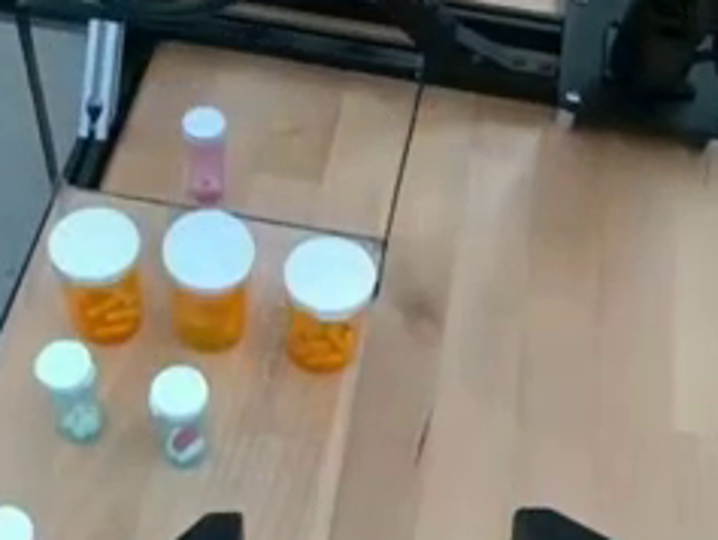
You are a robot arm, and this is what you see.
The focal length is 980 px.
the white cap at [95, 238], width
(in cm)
The white cap at [95, 238]: about 4.4 cm.

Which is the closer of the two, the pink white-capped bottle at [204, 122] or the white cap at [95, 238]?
That's the white cap.

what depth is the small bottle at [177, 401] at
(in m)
Around 0.453 m.

